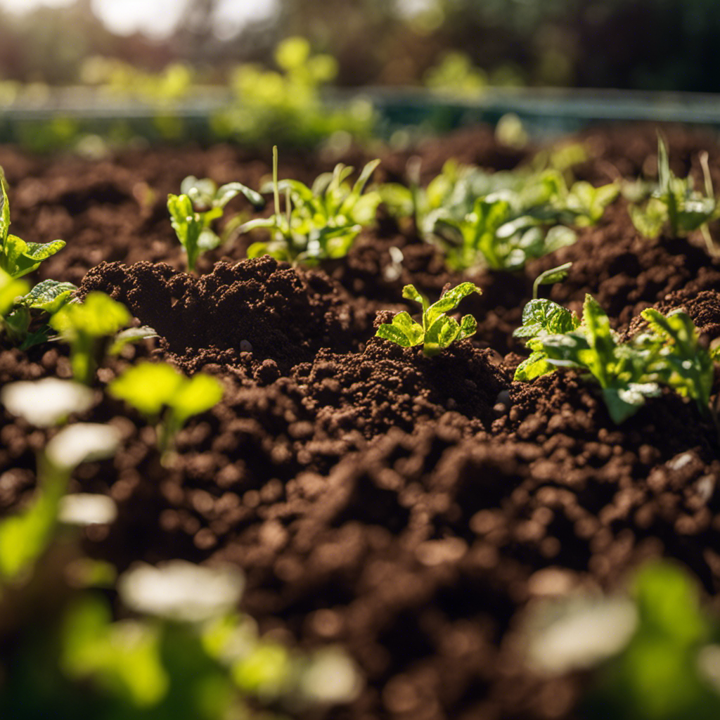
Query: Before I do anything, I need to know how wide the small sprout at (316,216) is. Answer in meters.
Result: Approx. 0.086 m.
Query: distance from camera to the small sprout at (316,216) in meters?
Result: Approx. 0.656 m.
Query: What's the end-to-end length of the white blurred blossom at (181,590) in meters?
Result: Approx. 0.043 m.
